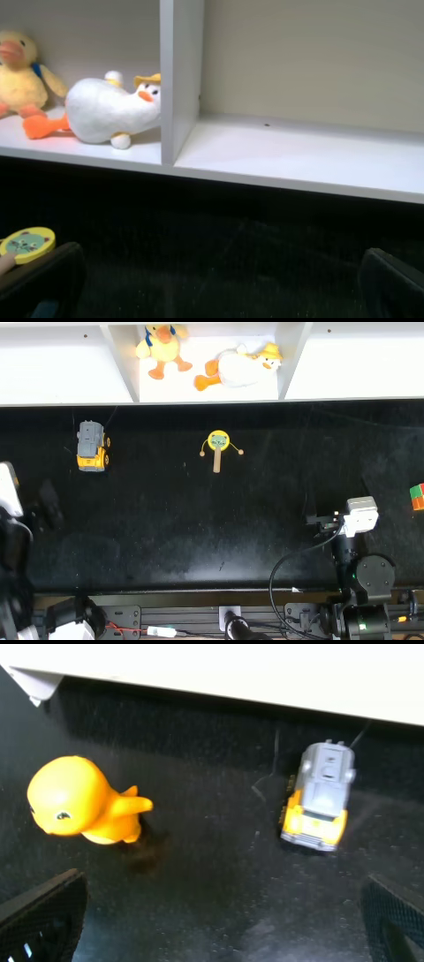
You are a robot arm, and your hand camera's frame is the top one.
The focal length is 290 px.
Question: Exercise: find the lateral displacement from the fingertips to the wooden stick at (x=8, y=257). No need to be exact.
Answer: 0.21 meters left

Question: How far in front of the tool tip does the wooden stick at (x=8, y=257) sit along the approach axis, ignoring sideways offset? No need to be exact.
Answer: approx. 0.12 meters

